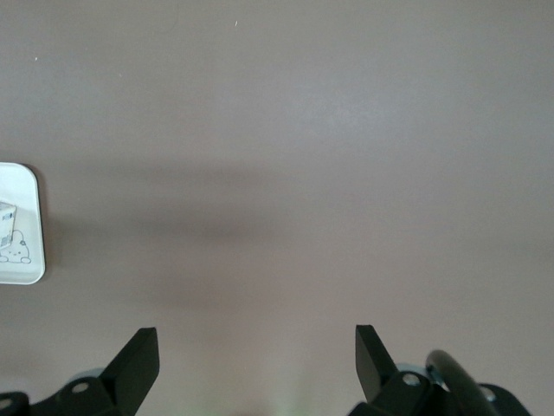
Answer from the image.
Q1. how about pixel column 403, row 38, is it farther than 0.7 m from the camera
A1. No.

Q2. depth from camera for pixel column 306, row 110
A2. About 0.545 m.

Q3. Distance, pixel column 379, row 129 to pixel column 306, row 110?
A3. About 0.124 m.

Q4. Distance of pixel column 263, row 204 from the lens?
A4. About 0.581 m.

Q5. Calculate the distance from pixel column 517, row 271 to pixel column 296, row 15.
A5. About 0.587 m.

